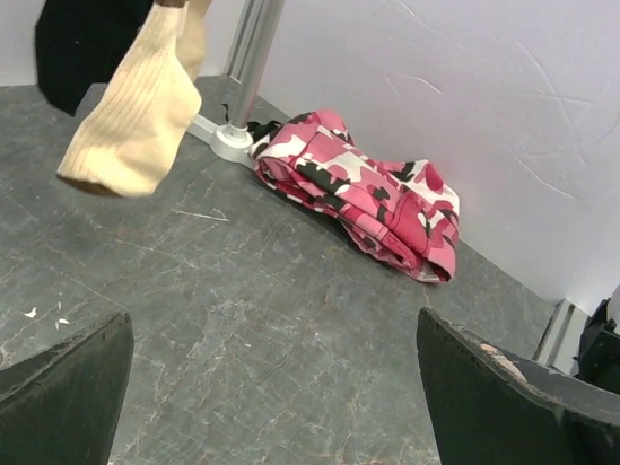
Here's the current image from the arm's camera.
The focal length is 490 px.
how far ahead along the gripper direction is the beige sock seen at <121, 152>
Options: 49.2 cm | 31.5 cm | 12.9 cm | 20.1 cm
20.1 cm
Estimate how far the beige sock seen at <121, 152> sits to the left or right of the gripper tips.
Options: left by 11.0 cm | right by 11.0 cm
left by 11.0 cm
